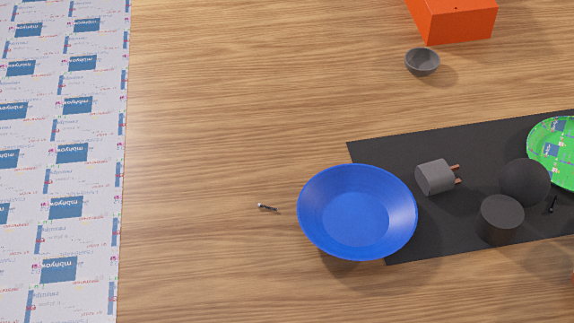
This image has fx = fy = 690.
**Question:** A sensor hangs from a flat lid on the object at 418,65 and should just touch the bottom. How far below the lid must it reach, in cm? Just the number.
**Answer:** 1.6

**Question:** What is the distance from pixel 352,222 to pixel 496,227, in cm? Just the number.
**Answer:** 18.4

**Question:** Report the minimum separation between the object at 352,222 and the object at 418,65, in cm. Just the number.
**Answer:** 22.0

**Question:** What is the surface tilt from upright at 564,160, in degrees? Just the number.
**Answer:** 90

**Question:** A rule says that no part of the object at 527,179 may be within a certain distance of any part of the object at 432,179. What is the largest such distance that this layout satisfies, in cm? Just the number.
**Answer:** 5.0

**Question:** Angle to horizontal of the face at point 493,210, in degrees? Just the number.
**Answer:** 0

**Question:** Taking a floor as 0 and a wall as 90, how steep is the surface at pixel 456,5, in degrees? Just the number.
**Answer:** 0

